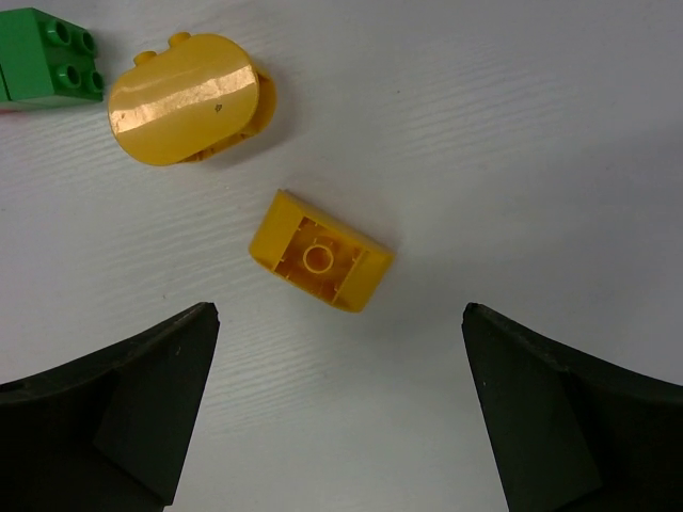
Query: To push the upturned yellow brick at column 319, row 252 toward the rounded yellow brick at column 187, row 97, which side of the upturned yellow brick at column 319, row 252 does my hand go on, right or left, from the camera's view?
Result: right
Query: Pushing the rounded yellow brick at column 187, row 97 away from the upturned yellow brick at column 319, row 252: right or left, camera view?
Result: left
